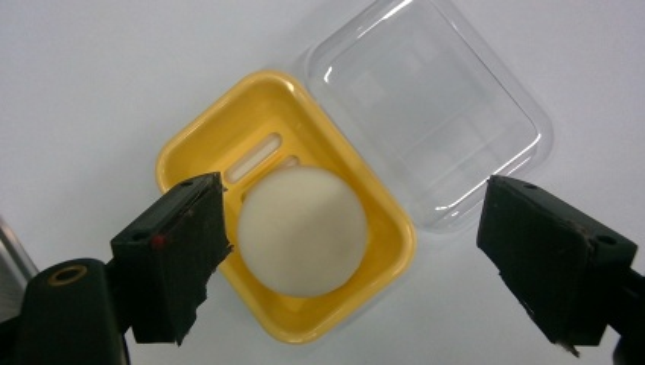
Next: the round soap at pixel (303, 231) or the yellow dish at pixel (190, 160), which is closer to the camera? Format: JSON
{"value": "round soap"}
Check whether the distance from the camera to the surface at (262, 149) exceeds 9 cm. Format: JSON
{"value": true}
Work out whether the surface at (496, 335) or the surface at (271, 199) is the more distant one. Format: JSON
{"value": "surface at (496, 335)"}
